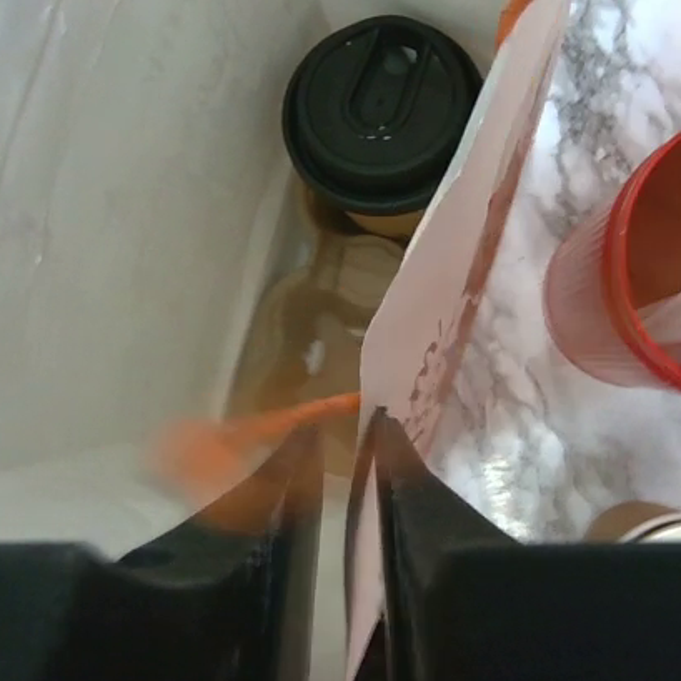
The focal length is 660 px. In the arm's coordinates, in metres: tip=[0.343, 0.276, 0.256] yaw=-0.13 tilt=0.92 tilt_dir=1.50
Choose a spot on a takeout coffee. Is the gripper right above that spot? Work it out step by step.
Takeout coffee: at (380, 100)
Spot straight below the gripper: (396, 398)
Error right in the image ~ 0.001 m
Error up in the image ~ 0.126 m
Image right, in the arm's axes = (cos(yaw), sin(yaw)) = (cos(-0.13), sin(-0.13)) = (0.992, -0.130)
Image up, in the arm's axes = (-sin(yaw), cos(yaw)) = (0.130, 0.992)
Move = error right * image right + error up * image up = 0.001 * (0.992, -0.130) + 0.126 * (0.130, 0.992) = (0.017, 0.125) m
Goal = tip + move = (0.343, 0.276) + (0.017, 0.125) = (0.360, 0.401) m
Distance to move = sqrt(0.017**2 + 0.125**2) = 0.126 m
Lined up (within 0.02 m)? 0.126 >= 0.02, so no
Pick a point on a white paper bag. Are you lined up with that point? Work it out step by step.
White paper bag: at (89, 135)
Spot straight below the gripper: (396, 398)
Error right in the image ~ -0.091 m
Error up in the image ~ 0.092 m
Image right, in the arm's axes = (cos(yaw), sin(yaw)) = (cos(-0.13), sin(-0.13)) = (0.992, -0.130)
Image up, in the arm's axes = (-sin(yaw), cos(yaw)) = (0.130, 0.992)
Move = error right * image right + error up * image up = -0.091 * (0.992, -0.130) + 0.092 * (0.130, 0.992) = (-0.078, 0.103) m
Goal = tip + move = (0.343, 0.276) + (-0.078, 0.103) = (0.265, 0.379) m
Distance to move = sqrt((-0.078)**2 + 0.103**2) = 0.129 m
Lined up (within 0.02 m)? 0.129 >= 0.02, so no
